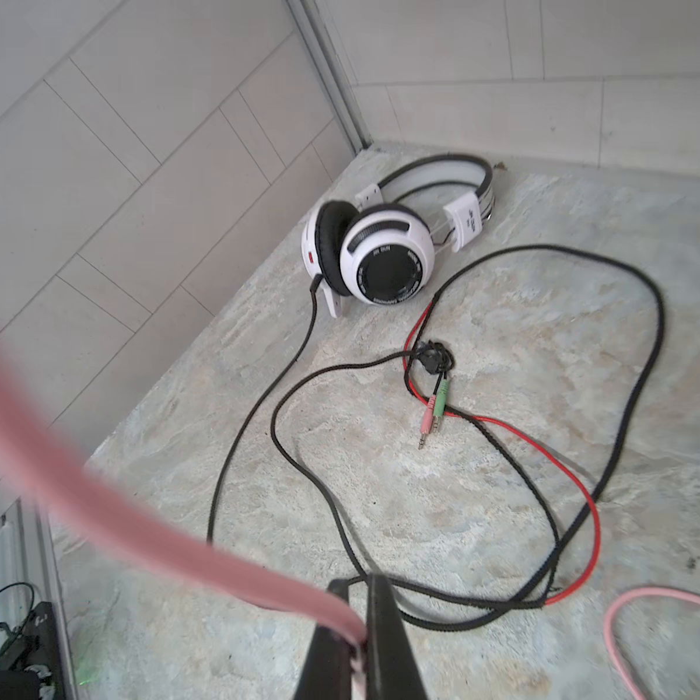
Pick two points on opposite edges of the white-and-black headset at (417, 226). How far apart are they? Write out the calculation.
Actual size ≈ 21.2 cm
Endpoints: (310, 276), (493, 192)
Size in pixels = √((493 - 310)² + (276 - 192)²) = 201 px
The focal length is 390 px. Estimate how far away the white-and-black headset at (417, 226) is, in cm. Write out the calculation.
Distance from the camera = focal length · actual size / size in pixels = 390 · 21.2 / 201 = 41.1 cm
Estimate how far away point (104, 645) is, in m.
0.40
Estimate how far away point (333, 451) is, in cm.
39.0
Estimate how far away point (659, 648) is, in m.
0.23
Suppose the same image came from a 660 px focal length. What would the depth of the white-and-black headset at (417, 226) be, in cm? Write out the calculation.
Distance from the camera = focal length · actual size / size in pixels = 660 · 21.2 / 201 = 69.6 cm
